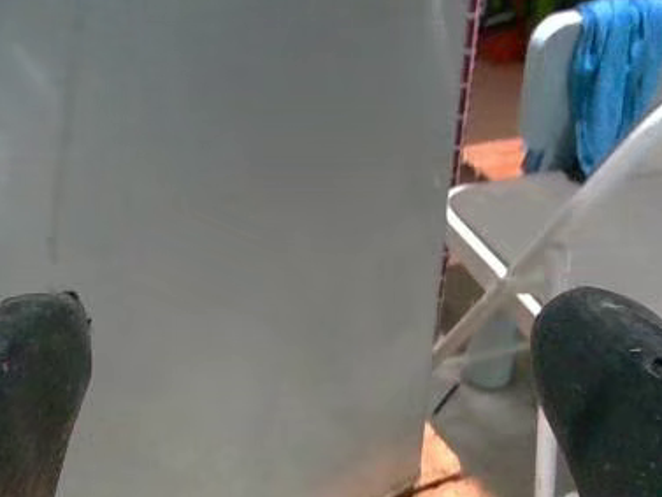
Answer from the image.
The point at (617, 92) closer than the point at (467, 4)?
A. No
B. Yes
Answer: A. No
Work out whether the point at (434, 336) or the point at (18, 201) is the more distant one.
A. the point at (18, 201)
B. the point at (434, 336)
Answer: B. the point at (434, 336)
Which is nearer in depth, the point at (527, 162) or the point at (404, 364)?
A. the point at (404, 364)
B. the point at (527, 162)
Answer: A. the point at (404, 364)
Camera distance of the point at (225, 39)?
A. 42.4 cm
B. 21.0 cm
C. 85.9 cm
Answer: A. 42.4 cm
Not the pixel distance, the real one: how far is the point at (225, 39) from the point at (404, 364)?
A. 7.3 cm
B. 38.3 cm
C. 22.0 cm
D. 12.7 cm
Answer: B. 38.3 cm
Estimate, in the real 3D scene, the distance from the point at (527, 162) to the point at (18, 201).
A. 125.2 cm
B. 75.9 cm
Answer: B. 75.9 cm
